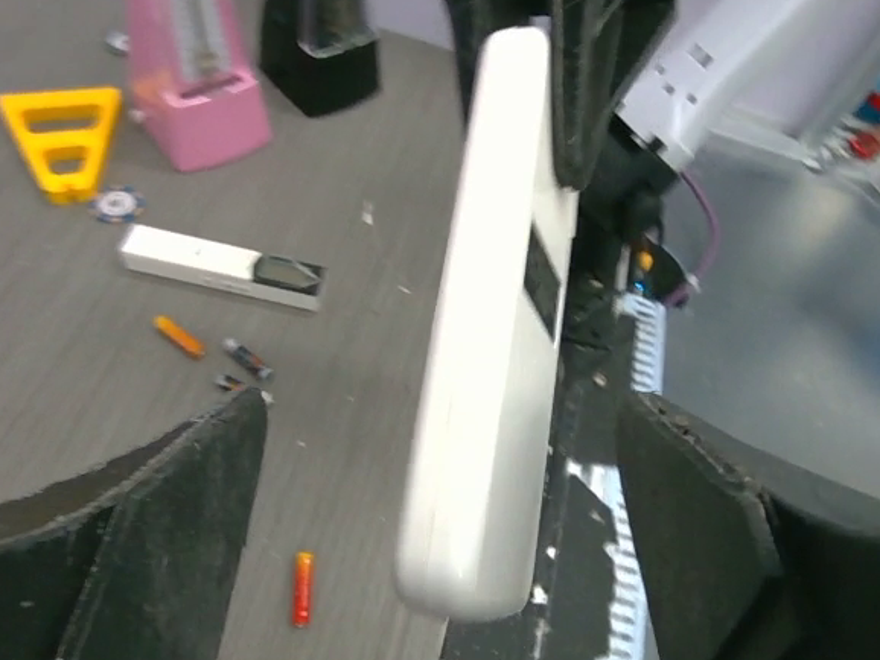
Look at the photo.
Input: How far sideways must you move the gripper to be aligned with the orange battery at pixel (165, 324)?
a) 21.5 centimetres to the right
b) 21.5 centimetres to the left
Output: b)
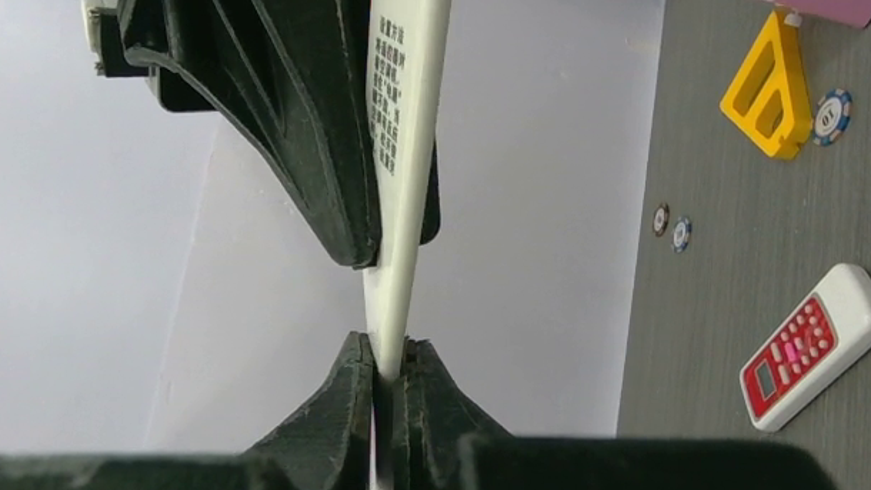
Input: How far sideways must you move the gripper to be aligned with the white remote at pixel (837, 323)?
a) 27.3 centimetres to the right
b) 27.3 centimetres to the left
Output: a)
